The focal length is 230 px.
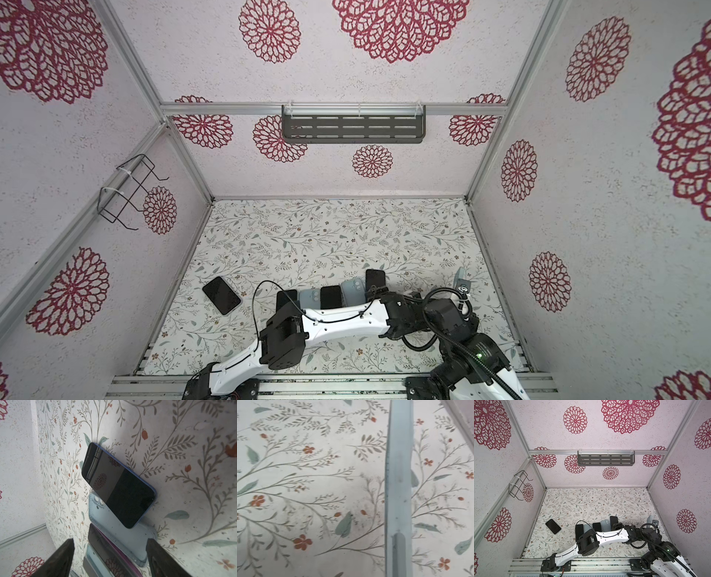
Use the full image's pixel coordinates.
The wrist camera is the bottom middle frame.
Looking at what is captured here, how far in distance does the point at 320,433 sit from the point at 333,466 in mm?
59

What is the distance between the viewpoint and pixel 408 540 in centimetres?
8.7

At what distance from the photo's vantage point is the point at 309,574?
0.830 ft

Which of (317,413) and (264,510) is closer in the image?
(264,510)

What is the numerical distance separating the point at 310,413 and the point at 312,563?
0.716 feet

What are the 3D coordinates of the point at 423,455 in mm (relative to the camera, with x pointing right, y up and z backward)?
(101, 46, -333)

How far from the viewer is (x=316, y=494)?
306 mm

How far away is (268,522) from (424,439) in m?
0.239

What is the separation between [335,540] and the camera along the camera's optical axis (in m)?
0.271

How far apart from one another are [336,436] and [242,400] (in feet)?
0.489

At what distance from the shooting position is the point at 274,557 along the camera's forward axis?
26.5 cm

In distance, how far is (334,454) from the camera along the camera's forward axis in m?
0.338

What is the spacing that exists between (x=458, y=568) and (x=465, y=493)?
0.101m

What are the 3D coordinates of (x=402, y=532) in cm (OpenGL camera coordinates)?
(1.9, -1.6, -8.8)

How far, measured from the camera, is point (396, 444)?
0.101 m

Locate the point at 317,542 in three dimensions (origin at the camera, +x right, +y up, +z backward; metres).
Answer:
(-0.041, -0.058, -0.272)

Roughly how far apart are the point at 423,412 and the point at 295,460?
0.693 ft

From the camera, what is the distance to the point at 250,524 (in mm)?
288

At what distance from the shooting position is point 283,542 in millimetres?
274

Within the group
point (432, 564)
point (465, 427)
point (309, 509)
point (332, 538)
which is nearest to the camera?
point (432, 564)

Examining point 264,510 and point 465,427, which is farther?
point 465,427

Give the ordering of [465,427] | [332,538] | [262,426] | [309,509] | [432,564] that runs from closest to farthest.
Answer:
1. [432,564]
2. [332,538]
3. [309,509]
4. [262,426]
5. [465,427]

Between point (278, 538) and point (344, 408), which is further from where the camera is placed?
point (344, 408)
